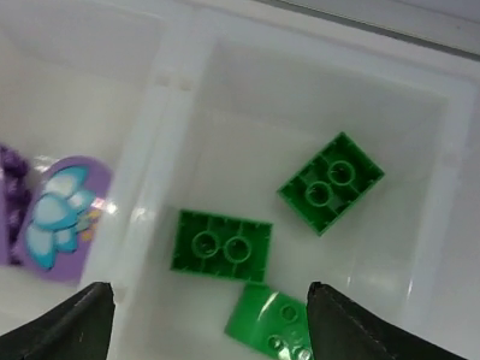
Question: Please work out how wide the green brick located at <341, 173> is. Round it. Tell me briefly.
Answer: About 4 centimetres across.

